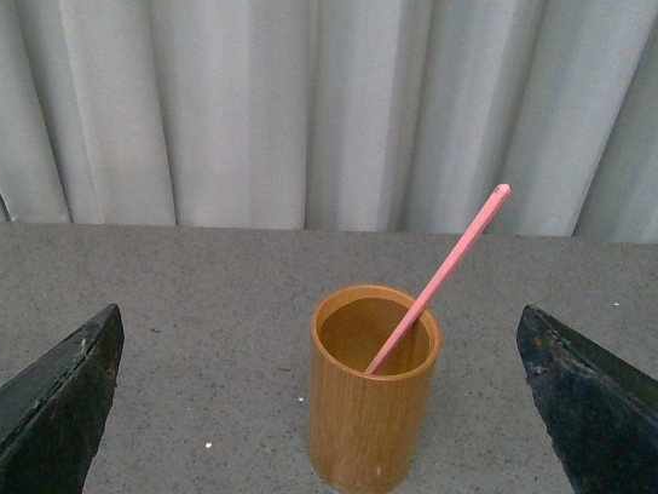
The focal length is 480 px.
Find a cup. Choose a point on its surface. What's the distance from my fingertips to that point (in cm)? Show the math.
Where the fingertips would meet: pixel (309, 317), depth: about 10.0 cm
Cup: pixel (363, 415), depth: about 29.6 cm
Ahead = object depth - fingertip depth = 29.6 - 10.0 = 19.6 cm
Right of the fingertips: about 4.9 cm
Down from the fingertips: about 10.5 cm
Total distance = sqrt(ahead^2 + right^2 + down^2) = sqrt(19.6^2 + 4.9^2 + 10.5^2) = 22.8 cm
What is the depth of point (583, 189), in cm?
59.4
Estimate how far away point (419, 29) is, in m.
0.536
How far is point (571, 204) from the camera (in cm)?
60.5
